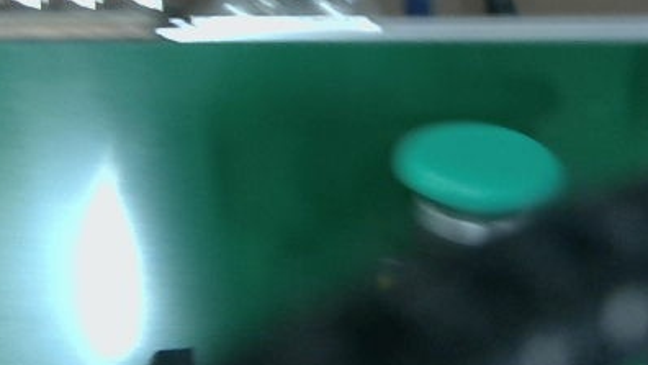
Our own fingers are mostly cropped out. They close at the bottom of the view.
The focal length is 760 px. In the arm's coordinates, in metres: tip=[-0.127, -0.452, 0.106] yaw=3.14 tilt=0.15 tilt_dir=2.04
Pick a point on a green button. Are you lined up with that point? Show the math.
Green button: pixel (473, 169)
Spot straight below the gripper: (415, 363)
Error right in the image ≈ 0.019 m
Error up in the image ≈ 0.031 m
Image right, in the arm's axes = (cos(yaw), sin(yaw)) = (cos(3.14), sin(3.14)) = (-1.000, 0.002)
Image up, in the arm's axes = (-sin(yaw), cos(yaw)) = (-0.002, -1.000)
Move = error right × image right + error up × image up = 0.019 × (-1.000, 0.002) + 0.031 × (-0.002, -1.000) = (-0.019, -0.031) m
Target = tip + move = (-0.127, -0.452) + (-0.019, -0.031) = (-0.146, -0.483) m
Length of the move = √((-0.019)² + (-0.031)²) = 0.036 m
Lined up (within 0.02 m)? 0.036 ≥ 0.02, so no
